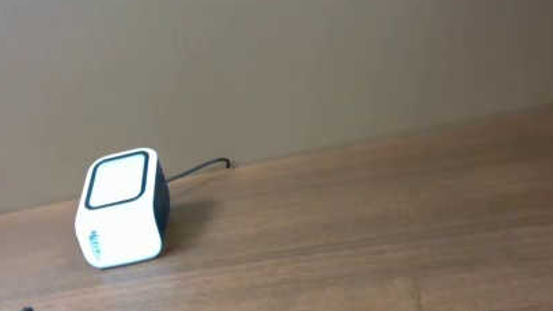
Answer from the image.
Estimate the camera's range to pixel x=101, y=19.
around 22.3 inches
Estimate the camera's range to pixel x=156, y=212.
around 18.6 inches
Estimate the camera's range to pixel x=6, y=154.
around 25.5 inches
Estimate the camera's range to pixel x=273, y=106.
around 24.1 inches
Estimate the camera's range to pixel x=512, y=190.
around 17.4 inches
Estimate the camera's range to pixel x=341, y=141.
around 24.9 inches
